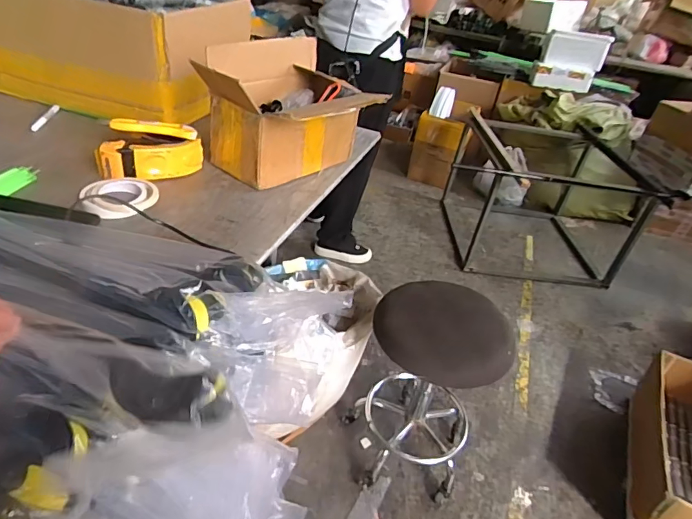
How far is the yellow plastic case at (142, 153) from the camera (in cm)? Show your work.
Edge pixels: (95, 151), (203, 155)
Physical size ~ 19.0 cm
Size in the image = sqrt((203 - 95)**2 + (155 - 151)**2) = 108 px
Focal length ~ 460 px
Depth = focal length * physical size / size in the image = 460 * 19.0 / 108 = 80.9 cm
